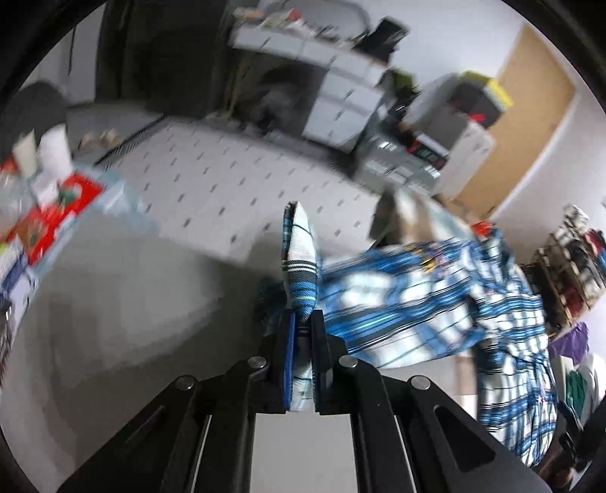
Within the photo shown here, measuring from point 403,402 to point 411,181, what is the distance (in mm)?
1261

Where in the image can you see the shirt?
[436,303]

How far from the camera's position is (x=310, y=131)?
123.1 cm

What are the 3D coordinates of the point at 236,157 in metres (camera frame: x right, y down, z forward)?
(-0.313, -0.484, 0.993)

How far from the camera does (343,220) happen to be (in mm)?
971

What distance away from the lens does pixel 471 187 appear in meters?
1.684

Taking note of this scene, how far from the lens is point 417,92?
1.061 meters

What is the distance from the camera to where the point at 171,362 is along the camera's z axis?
0.119m

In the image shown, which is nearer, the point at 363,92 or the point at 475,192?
the point at 363,92

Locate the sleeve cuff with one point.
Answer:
[299, 258]

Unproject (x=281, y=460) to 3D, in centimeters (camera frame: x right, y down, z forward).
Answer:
(-1.3, 12.4, 10.4)

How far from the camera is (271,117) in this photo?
121.7 cm

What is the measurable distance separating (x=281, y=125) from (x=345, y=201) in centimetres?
67.2

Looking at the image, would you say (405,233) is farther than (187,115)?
No

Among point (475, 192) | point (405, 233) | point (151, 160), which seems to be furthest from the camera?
point (475, 192)

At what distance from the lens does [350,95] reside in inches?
40.13

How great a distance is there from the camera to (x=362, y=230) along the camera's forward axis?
981 millimetres

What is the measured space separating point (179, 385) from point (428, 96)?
1932mm

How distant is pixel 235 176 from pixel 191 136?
0.428 meters
